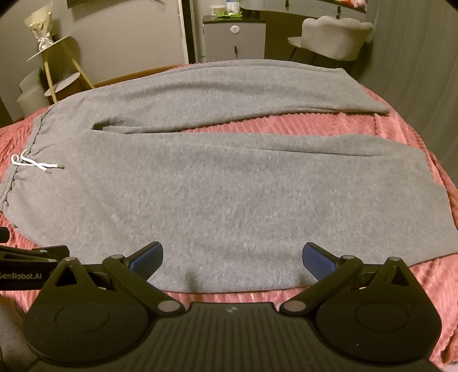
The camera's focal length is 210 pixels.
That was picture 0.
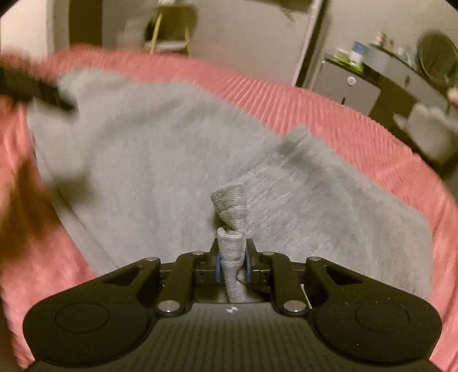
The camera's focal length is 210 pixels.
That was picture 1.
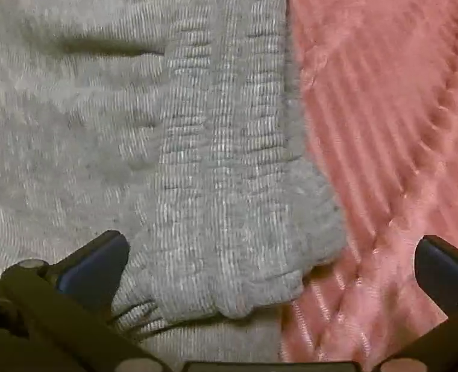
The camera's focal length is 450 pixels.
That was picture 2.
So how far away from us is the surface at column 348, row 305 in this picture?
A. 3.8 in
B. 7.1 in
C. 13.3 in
B
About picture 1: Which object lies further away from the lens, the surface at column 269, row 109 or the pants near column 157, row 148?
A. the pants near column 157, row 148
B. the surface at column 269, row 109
B
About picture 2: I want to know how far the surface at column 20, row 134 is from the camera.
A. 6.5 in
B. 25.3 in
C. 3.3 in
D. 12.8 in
A
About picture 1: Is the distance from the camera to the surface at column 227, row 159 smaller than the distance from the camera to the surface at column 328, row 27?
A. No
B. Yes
B
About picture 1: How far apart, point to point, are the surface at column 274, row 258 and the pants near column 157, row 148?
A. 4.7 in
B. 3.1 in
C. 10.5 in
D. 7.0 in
D
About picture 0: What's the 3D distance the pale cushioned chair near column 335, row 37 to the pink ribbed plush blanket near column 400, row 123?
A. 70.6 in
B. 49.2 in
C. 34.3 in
C
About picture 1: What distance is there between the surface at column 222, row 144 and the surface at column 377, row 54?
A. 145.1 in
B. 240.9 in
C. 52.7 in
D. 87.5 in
C
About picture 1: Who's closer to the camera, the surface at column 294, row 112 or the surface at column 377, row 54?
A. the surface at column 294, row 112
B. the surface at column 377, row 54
A
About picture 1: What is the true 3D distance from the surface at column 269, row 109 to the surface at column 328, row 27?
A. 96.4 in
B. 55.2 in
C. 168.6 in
B
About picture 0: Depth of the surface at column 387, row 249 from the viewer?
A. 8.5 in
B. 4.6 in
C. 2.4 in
A
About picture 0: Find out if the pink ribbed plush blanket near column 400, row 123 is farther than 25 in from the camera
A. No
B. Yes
A
